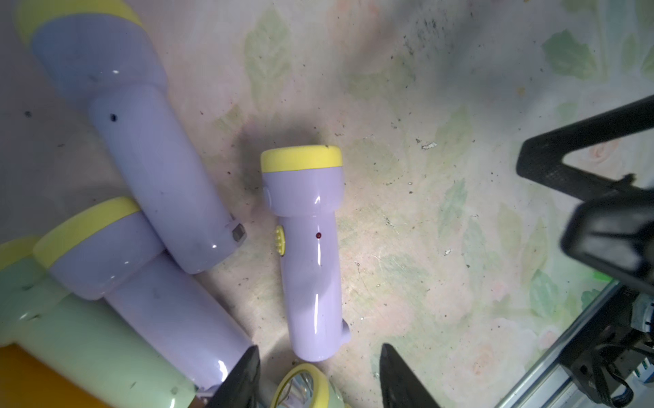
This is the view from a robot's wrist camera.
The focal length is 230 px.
The image puts the spot at [551, 203] at a depth of 19 cm.
Measured in 3D, the distance from the spot at [58, 12] to the spot at [229, 185] is 9 cm.
A straight line from the spot at [451, 283] to the spot at [192, 394] would be 20 cm long.
The direct distance between the spot at [551, 203] and the spot at [337, 205] works out to 20 cm.
